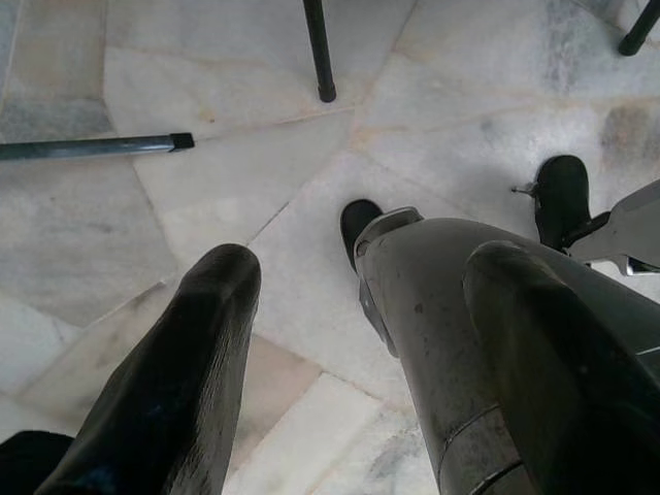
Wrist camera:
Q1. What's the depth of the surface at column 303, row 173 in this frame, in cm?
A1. 58.2

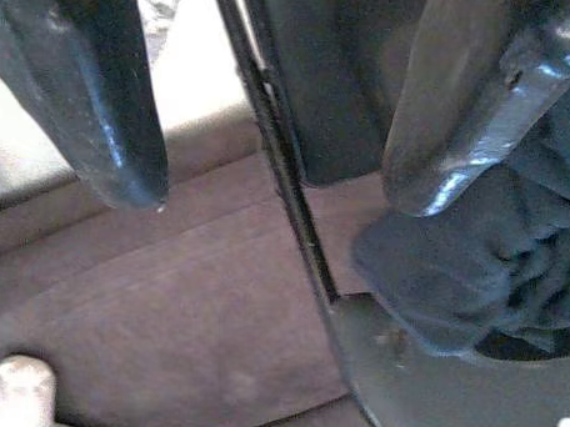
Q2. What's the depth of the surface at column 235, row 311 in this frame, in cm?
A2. 62.7

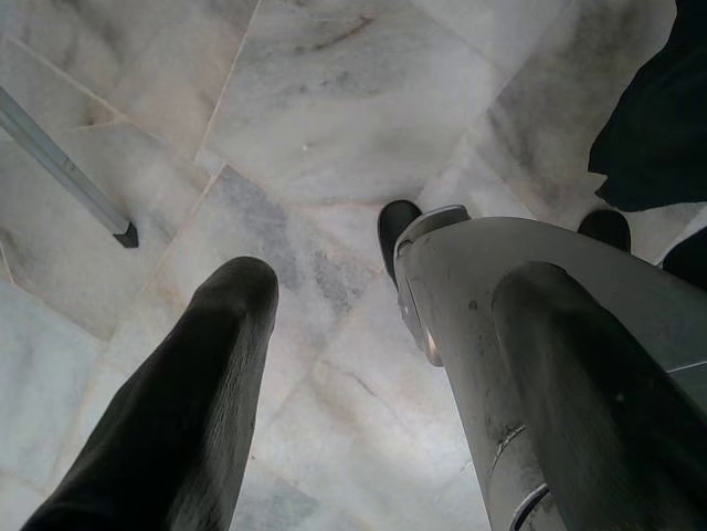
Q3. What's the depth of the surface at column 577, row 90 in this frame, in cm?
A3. 54.5

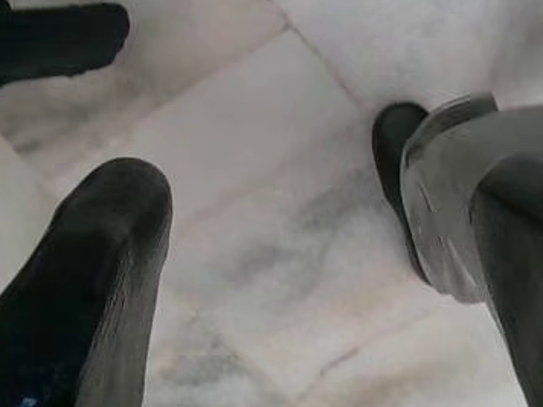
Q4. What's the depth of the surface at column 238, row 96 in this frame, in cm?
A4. 60.0

